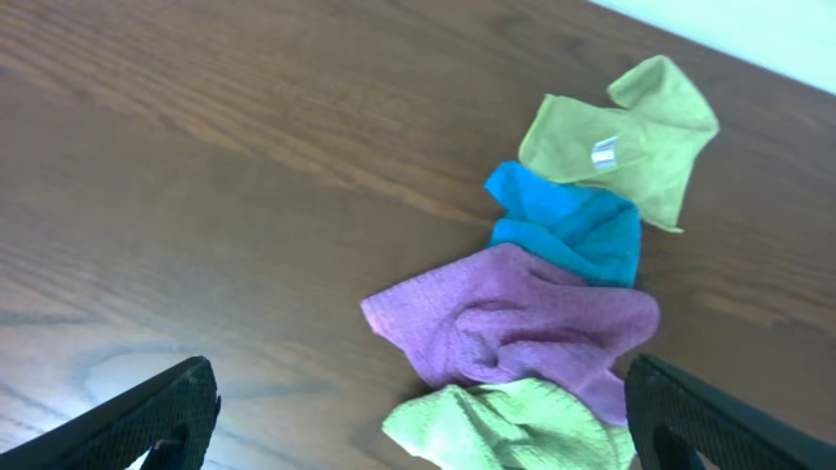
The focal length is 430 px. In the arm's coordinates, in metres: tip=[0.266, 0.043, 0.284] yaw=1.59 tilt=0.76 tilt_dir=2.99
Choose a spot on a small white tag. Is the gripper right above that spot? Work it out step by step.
Small white tag: at (605, 148)
Spot straight below the gripper: (360, 376)
Offset right in the picture: about 0.233 m
Offset up in the picture: about 0.220 m
Picture right, in the arm's axes = (cos(yaw), sin(yaw)) = (cos(1.59), sin(1.59)) = (-0.019, 1.000)
Picture up, in the arm's axes = (-sin(yaw), cos(yaw)) = (-1.000, -0.019)
Move = offset right * picture right + offset up * picture up = 0.233 * (-0.019, 1.000) + 0.220 * (-1.000, -0.019) = (-0.224, 0.229) m
New position = tip + move = (0.266, 0.043) + (-0.224, 0.229) = (0.042, 0.272) m
Distance to move = sqrt((-0.224)^2 + 0.229^2) = 0.320 m
Lined up (within 0.02 m)? 0.320 >= 0.02, so no
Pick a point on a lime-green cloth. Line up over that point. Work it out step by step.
Lime-green cloth: at (517, 424)
Spot straight below the gripper: (360, 376)
Offset right in the picture: about 0.126 m
Offset up in the picture: about -0.036 m
Picture right, in the arm's axes = (cos(yaw), sin(yaw)) = (cos(1.59), sin(1.59)) = (-0.019, 1.000)
Picture up, in the arm's axes = (-sin(yaw), cos(yaw)) = (-1.000, -0.019)
Move = offset right * picture right + offset up * picture up = 0.126 * (-0.019, 1.000) + (-0.036) * (-1.000, -0.019) = (0.034, 0.127) m
New position = tip + move = (0.266, 0.043) + (0.034, 0.127) = (0.300, 0.170) m
Distance to move = sqrt(0.034^2 + 0.127^2) = 0.131 m
Lined up already (within 0.02 m)? 0.131 >= 0.02, so no
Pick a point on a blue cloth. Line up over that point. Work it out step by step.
Blue cloth: at (570, 222)
Spot straight below the gripper: (360, 376)
Offset right in the picture: about 0.199 m
Offset up in the picture: about 0.146 m
Picture right, in the arm's axes = (cos(yaw), sin(yaw)) = (cos(1.59), sin(1.59)) = (-0.019, 1.000)
Picture up, in the arm's axes = (-sin(yaw), cos(yaw)) = (-1.000, -0.019)
Move = offset right * picture right + offset up * picture up = 0.199 * (-0.019, 1.000) + 0.146 * (-1.000, -0.019) = (-0.150, 0.196) m
New position = tip + move = (0.266, 0.043) + (-0.150, 0.196) = (0.116, 0.239) m
Distance to move = sqrt((-0.150)^2 + 0.196^2) = 0.247 m
Lined up already (within 0.02 m)? 0.247 >= 0.02, so no
